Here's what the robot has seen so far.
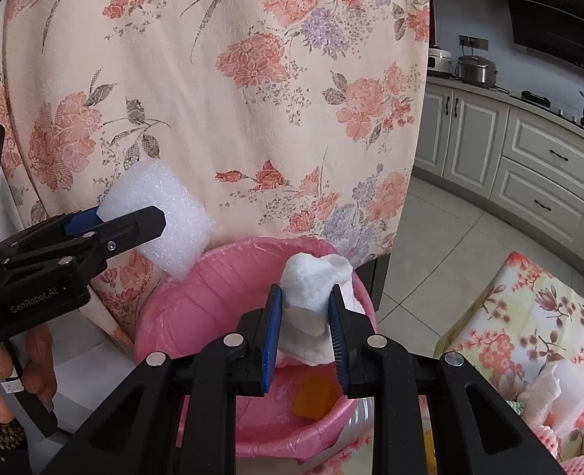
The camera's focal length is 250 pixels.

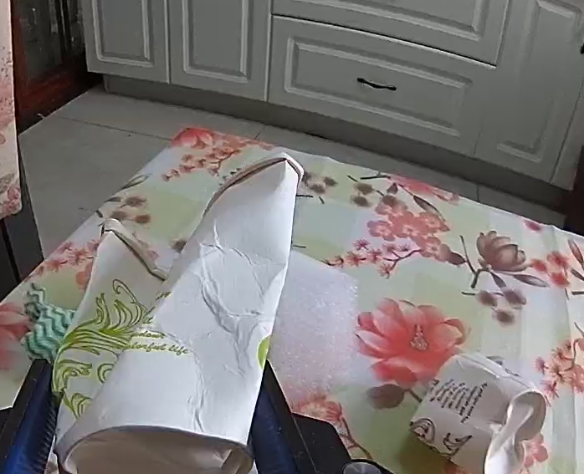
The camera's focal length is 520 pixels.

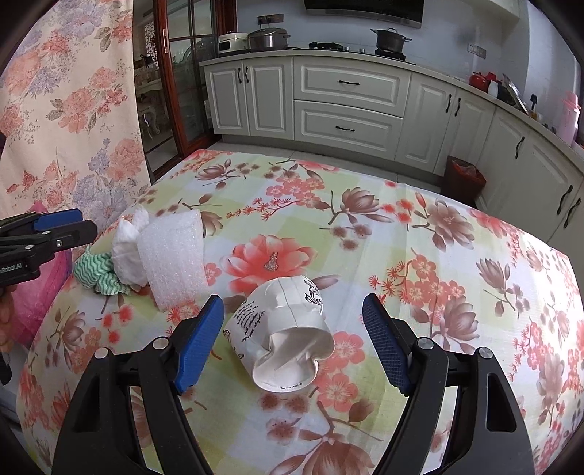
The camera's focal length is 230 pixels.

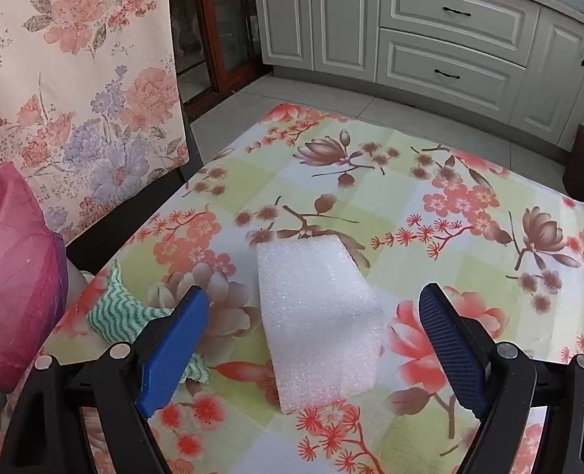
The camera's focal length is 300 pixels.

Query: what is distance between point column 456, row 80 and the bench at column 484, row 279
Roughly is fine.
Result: They're about 137cm apart.
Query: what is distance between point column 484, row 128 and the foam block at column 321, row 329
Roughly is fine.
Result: I get 156cm.
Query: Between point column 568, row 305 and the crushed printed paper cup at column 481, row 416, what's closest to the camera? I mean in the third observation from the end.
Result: The crushed printed paper cup at column 481, row 416 is closer.
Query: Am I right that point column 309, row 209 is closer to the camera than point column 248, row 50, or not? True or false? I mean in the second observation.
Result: true
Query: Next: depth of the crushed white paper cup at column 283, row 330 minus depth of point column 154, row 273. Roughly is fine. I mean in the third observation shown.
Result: Roughly -5cm.
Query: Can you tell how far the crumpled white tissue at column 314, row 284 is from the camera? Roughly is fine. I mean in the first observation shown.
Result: 11cm from the camera.
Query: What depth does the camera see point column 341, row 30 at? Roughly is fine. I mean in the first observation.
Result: The camera is 27cm from point column 341, row 30.
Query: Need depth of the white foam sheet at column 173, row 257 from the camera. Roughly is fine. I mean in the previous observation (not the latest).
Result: Roughly 16cm from the viewpoint.
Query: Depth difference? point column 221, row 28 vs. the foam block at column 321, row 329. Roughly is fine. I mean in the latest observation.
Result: Roughly 142cm farther from the camera.
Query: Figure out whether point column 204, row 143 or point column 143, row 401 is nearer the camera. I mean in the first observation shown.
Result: Going with point column 143, row 401.
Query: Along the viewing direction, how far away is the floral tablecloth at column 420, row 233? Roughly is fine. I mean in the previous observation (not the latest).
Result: That's 22cm.
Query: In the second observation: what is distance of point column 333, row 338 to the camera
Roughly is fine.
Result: Depth: 27cm.
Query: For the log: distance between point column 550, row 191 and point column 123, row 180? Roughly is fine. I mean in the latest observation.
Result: About 64cm, straight-line.
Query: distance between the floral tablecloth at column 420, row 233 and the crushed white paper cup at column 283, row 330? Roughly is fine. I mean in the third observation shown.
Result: approx 20cm
